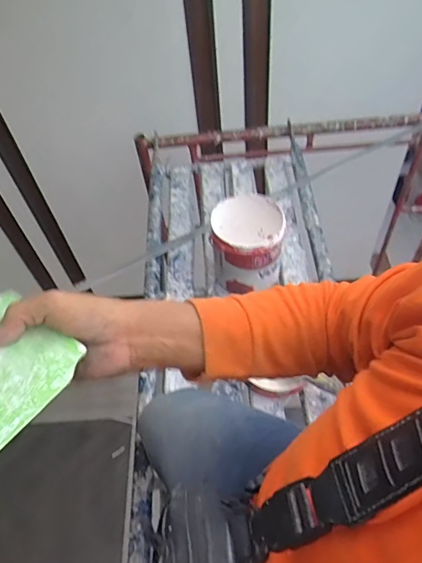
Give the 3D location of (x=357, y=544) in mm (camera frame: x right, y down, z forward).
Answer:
(81, 145, 243)

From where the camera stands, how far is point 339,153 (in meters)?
1.657

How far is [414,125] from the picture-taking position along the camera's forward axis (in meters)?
1.492

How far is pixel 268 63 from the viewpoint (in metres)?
1.795

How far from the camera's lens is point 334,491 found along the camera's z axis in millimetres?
254

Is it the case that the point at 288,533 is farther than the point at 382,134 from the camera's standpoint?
No

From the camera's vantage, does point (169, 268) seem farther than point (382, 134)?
No

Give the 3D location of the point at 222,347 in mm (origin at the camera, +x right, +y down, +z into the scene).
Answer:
(11, 61, 404)

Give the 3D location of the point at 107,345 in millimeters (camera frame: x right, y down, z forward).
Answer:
(-88, 54, 371)

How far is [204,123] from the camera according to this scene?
201.1 cm

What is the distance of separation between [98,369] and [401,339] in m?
0.238

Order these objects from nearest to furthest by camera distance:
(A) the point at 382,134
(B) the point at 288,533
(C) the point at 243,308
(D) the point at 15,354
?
(B) the point at 288,533 → (D) the point at 15,354 → (C) the point at 243,308 → (A) the point at 382,134

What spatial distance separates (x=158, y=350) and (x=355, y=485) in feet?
0.652

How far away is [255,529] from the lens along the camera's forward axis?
10.76 inches

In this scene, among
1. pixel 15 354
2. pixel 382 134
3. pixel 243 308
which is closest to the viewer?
pixel 15 354

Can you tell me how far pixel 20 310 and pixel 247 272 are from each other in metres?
0.752

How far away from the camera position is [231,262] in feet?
3.452

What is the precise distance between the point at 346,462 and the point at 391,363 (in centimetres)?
7.1

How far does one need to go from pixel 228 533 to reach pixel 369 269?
2529 millimetres

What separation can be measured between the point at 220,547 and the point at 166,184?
1273 mm

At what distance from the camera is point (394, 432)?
9.55 inches

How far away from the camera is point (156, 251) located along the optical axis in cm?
125.0

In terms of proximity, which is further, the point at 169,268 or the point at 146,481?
the point at 169,268
